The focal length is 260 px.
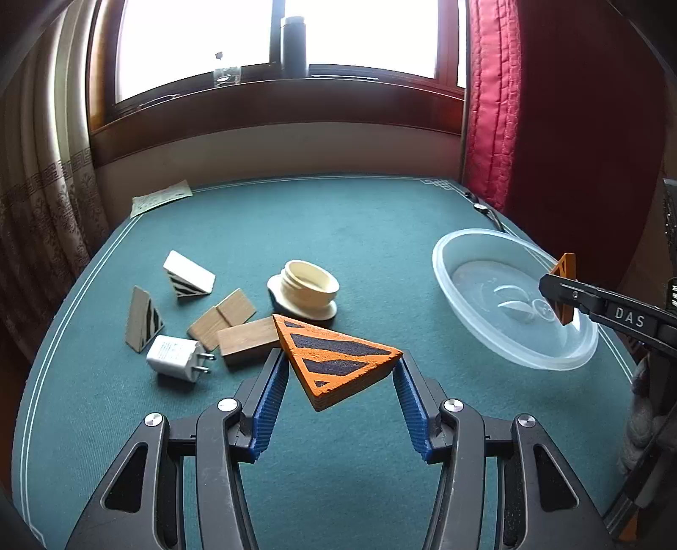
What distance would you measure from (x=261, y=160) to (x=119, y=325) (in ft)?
1.600

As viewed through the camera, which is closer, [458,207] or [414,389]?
[414,389]

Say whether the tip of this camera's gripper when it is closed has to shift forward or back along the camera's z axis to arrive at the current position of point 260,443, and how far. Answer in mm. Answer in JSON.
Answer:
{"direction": "back", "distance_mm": 61}

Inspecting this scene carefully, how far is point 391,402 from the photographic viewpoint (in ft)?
0.568

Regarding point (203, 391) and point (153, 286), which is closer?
point (203, 391)

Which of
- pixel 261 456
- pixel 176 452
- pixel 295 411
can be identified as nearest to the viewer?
pixel 176 452

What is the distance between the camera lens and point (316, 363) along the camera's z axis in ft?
0.316

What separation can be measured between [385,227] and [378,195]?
0.130m

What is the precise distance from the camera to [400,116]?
0.535 meters

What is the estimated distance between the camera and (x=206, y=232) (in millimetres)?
344

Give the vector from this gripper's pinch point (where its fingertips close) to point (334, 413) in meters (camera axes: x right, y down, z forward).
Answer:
(-0.003, 0.052, 0.036)

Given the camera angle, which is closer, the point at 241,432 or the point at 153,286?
the point at 241,432

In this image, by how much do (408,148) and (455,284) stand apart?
1.550 ft

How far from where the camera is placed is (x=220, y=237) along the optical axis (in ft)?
1.095

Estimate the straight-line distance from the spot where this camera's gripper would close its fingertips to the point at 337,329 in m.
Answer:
0.094

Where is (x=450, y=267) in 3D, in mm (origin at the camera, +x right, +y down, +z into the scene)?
(132, -23, 288)

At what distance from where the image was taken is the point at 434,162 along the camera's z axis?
61.6 centimetres

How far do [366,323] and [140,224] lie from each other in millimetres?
443

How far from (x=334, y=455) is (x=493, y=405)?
128 mm

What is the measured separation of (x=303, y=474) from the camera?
0.131m

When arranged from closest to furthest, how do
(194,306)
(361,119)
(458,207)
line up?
(194,306)
(458,207)
(361,119)

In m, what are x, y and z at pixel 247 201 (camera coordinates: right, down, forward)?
(-0.162, -0.152, 0.427)

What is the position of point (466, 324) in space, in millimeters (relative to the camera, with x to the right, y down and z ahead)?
(118, 35, 218)

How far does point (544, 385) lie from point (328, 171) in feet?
1.970

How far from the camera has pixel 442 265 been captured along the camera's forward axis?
243 mm

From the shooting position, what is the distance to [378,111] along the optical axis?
0.522 metres

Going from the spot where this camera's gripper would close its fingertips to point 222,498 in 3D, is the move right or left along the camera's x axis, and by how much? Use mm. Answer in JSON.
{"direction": "left", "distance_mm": 26}
